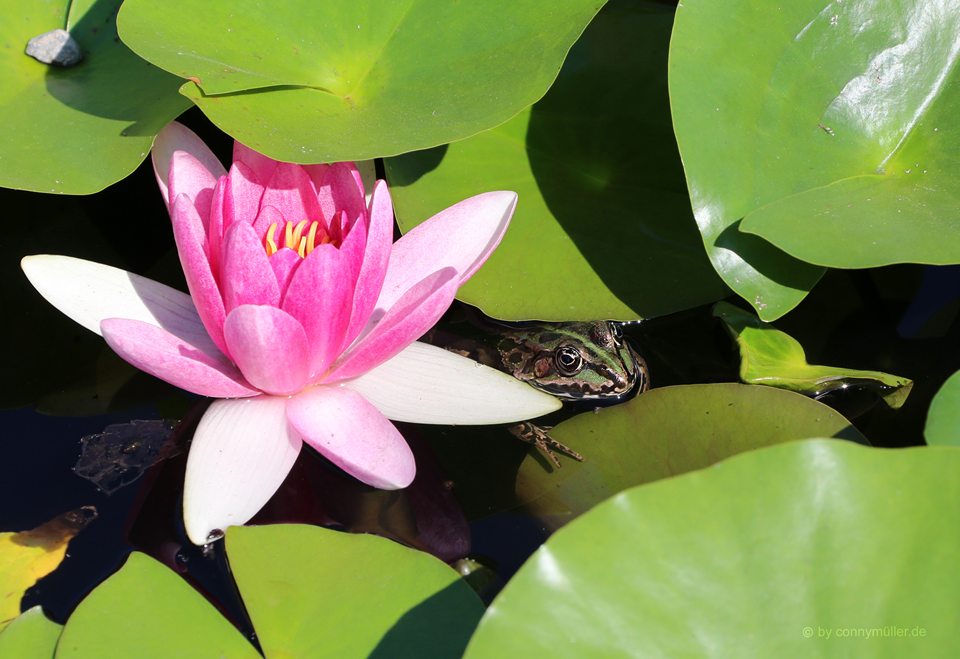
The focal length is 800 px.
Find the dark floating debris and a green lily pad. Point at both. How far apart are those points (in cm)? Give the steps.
Dark floating debris: at (124, 453), depth ≈ 17.4 cm
Green lily pad: at (666, 441), depth ≈ 17.2 cm
Gap across the image ≈ 11.8 cm
Depth gap = 17.4 − 17.2 = 0.2 cm
Straight-line distance = √(gap across the image² + depth gap²) = √(11.8² + 0.2²) = 11.8 cm
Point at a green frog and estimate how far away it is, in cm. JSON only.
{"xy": [559, 366], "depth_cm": 21.0}
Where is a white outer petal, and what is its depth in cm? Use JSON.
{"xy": [448, 389], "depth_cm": 16.7}
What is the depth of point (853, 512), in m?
0.12
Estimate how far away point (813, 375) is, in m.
0.18
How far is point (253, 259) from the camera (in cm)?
14.0
